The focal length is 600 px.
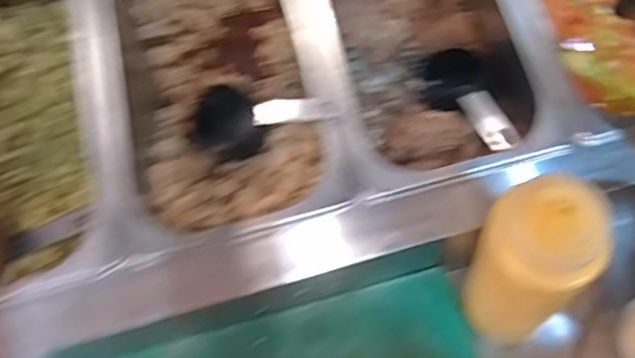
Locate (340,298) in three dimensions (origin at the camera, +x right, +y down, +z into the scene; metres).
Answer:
(0.021, 0.097, 0.496)

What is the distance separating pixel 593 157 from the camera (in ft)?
1.406

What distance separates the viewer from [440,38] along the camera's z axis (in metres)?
0.547

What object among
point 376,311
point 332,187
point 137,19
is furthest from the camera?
point 137,19

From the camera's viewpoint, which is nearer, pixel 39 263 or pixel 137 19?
pixel 39 263

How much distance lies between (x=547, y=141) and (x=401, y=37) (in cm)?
18.7

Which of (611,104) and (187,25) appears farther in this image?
(187,25)

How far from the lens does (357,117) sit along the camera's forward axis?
0.465m

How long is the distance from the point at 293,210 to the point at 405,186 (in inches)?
3.38

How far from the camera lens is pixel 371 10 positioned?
22.48 inches

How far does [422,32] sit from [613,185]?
227 millimetres

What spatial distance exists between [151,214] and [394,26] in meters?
0.275

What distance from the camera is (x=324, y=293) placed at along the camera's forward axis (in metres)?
0.499

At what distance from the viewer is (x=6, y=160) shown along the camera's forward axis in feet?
1.824

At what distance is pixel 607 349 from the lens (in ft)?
1.511

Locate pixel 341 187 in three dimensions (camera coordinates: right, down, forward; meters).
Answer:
(0.019, 0.006, 0.447)

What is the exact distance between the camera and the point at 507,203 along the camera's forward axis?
13.10 inches

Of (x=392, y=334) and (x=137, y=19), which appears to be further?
(x=137, y=19)

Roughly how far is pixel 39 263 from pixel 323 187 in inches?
8.96

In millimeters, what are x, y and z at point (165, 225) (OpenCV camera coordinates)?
(-112, 34, 475)

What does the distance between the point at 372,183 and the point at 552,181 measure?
6.30 inches

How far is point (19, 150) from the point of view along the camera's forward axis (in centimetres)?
56.2

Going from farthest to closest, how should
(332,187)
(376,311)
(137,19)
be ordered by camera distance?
(137,19)
(376,311)
(332,187)
